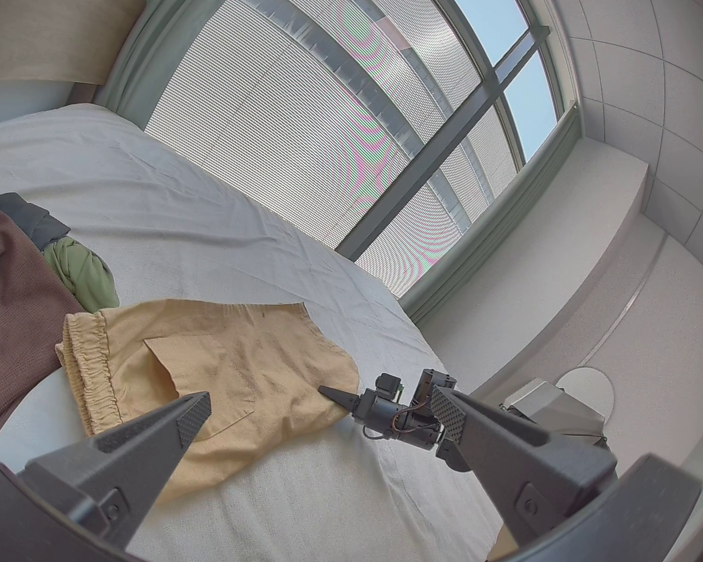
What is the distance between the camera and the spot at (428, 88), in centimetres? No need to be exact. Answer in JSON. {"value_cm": 118}
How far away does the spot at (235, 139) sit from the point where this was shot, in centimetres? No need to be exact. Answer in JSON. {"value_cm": 93}
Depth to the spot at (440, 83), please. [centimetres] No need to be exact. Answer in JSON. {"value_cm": 119}
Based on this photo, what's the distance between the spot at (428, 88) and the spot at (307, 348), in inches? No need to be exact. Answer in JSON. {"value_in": 63}
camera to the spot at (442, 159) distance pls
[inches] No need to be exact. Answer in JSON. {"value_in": 55}
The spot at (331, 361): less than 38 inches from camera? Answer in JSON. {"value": true}
